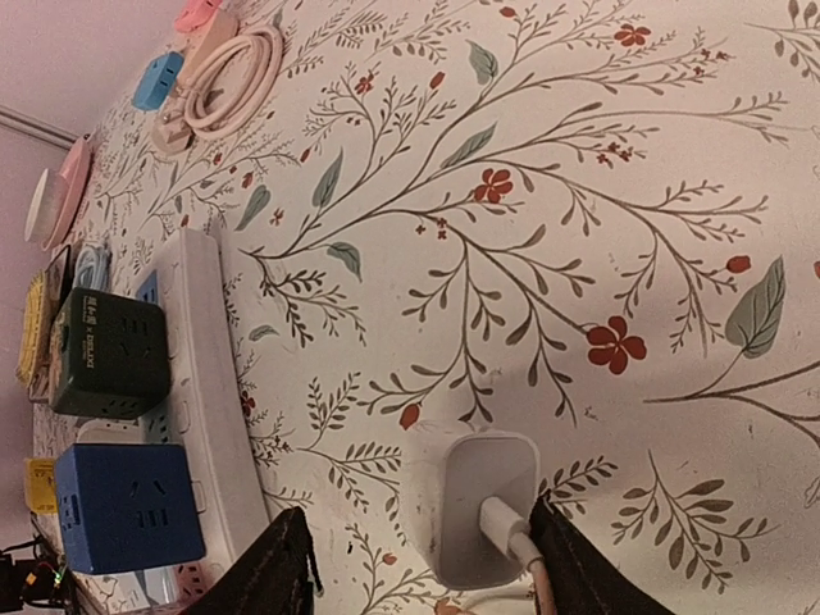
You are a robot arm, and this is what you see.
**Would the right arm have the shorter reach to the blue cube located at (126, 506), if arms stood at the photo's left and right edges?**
no

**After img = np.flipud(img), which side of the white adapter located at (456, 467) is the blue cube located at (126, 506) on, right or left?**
left

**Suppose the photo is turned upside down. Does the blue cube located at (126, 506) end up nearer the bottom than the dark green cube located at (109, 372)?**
no

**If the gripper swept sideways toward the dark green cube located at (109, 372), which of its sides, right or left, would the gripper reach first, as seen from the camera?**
right

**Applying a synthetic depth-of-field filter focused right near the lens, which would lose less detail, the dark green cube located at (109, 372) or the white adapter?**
the white adapter

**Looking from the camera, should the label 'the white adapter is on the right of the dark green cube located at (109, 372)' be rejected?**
no

